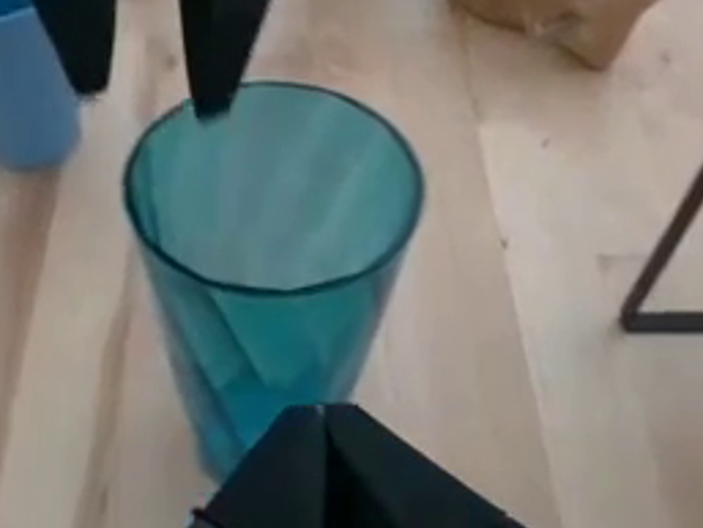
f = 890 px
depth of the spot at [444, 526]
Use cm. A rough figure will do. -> 7 cm
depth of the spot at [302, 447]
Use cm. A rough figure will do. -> 9 cm
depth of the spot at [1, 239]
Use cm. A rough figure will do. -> 44 cm
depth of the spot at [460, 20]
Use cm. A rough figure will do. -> 59 cm
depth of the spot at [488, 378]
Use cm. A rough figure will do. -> 42 cm
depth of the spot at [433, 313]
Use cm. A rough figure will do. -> 44 cm
